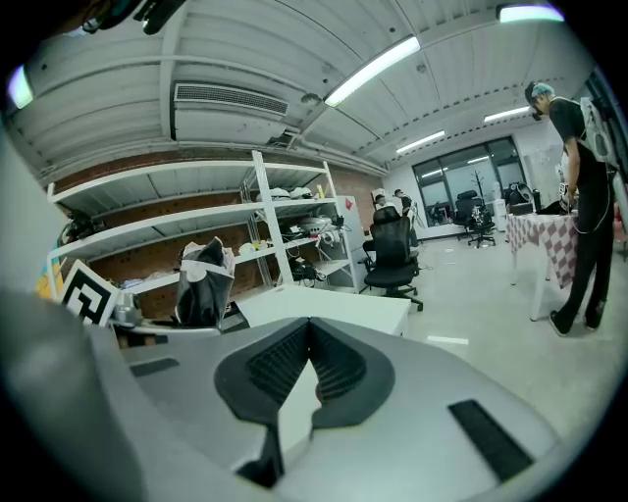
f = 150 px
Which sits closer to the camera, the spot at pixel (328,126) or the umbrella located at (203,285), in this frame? The umbrella located at (203,285).
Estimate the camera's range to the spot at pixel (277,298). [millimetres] About 759 millimetres.
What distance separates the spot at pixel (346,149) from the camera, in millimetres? About 3180 millimetres.
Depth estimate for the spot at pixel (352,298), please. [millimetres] About 547 millimetres.
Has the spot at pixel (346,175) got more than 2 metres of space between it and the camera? Yes.
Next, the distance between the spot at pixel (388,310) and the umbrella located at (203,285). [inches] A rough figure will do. About 18 inches.
